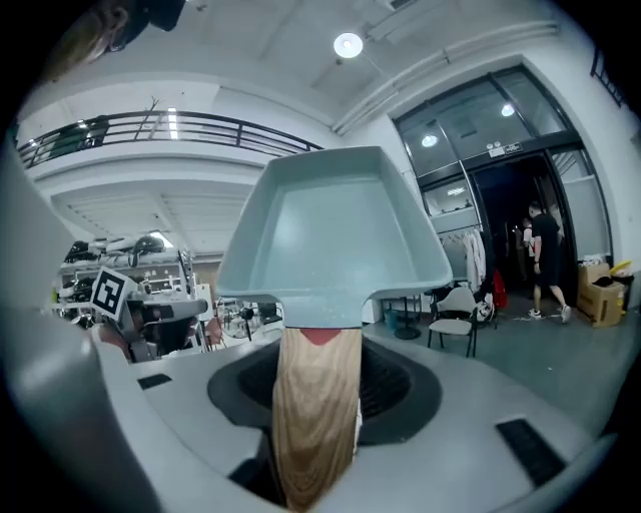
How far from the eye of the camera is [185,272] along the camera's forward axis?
1273 millimetres

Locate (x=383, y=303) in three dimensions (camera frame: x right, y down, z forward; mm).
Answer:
(1272, 933, 3047)

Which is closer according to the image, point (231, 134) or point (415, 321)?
point (231, 134)

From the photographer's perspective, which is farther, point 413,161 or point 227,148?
point 413,161

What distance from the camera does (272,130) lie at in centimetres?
218.2

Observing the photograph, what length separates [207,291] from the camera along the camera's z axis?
5.240m

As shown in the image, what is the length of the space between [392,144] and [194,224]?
4939 mm

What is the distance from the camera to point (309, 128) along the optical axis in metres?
2.988

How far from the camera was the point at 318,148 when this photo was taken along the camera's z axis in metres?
2.848

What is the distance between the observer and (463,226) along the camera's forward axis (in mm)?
2185

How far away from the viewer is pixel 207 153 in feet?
4.307

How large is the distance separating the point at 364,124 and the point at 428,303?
4.610 m

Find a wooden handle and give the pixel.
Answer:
(314, 411)

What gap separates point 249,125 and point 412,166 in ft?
10.785

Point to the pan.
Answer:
[336,225]

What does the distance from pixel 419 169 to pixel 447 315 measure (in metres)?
2.953

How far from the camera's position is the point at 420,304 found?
2.662 meters

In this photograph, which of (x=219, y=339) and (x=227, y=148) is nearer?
(x=227, y=148)

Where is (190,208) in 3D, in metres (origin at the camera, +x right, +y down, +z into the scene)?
(-2.523, -0.962, 2.267)
